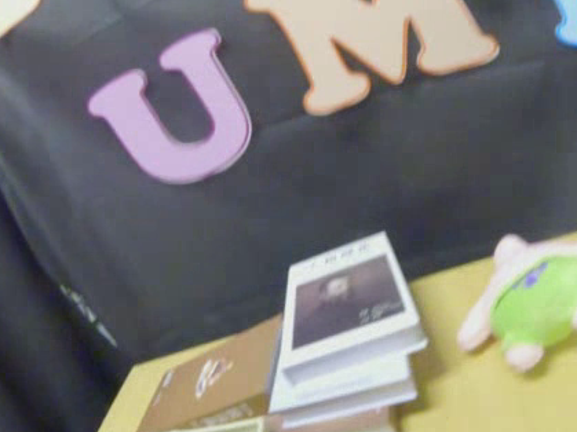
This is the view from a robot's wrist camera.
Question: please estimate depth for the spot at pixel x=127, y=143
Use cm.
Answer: 92.3 centimeters

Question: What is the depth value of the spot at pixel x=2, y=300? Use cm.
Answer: 88.2 centimeters

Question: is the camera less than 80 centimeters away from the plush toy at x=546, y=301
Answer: Yep

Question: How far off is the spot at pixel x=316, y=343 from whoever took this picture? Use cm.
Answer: 51.3 centimeters

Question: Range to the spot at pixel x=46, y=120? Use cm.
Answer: 92.7 centimeters

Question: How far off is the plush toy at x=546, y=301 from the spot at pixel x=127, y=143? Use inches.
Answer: 33.3 inches

